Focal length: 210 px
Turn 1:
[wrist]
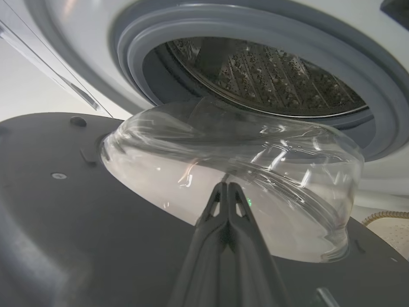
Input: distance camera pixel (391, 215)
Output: 361 millimeters
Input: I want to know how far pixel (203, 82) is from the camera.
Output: 399 millimeters
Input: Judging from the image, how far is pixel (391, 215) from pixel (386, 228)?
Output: 50 millimeters
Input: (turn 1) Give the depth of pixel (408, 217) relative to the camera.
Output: 334 millimeters
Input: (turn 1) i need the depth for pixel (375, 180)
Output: 297 millimeters
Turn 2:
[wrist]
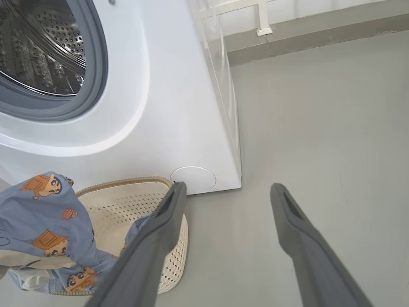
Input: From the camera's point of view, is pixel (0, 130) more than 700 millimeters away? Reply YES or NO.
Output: NO
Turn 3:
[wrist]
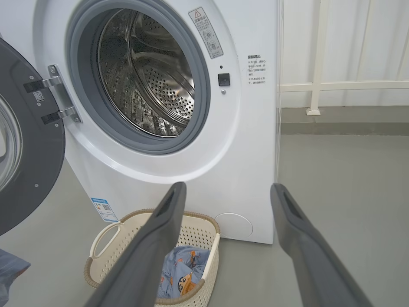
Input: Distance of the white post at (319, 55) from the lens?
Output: 952 millimeters
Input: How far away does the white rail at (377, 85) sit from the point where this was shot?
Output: 943 millimeters
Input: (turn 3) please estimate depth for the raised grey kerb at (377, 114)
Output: 993 millimeters
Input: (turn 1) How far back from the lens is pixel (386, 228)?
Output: 391 millimeters
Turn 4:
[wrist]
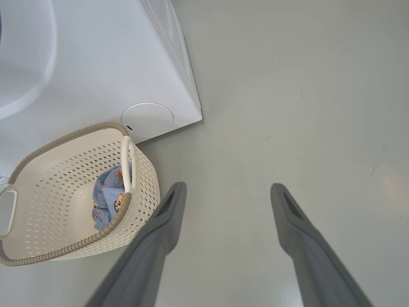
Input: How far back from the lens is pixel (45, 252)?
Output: 426 millimeters
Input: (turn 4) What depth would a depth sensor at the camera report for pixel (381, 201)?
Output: 332 millimeters
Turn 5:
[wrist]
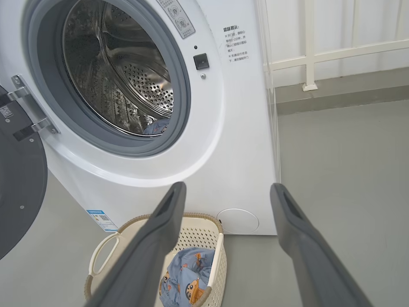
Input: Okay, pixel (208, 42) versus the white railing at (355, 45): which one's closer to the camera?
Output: Pixel (208, 42)
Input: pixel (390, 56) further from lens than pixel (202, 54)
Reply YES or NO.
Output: YES
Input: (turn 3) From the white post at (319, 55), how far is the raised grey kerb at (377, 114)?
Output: 422 millimeters
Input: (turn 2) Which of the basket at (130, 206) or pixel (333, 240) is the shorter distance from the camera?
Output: Pixel (333, 240)
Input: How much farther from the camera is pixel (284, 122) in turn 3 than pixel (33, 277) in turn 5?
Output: 408 millimeters
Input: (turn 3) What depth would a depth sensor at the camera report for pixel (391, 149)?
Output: 864 millimeters
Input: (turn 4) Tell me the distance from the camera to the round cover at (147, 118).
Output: 460 millimeters
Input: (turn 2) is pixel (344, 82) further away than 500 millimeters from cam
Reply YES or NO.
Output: YES
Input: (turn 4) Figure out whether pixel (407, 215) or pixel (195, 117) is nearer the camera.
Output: Pixel (407, 215)
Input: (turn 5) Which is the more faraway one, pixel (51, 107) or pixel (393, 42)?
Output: Pixel (393, 42)
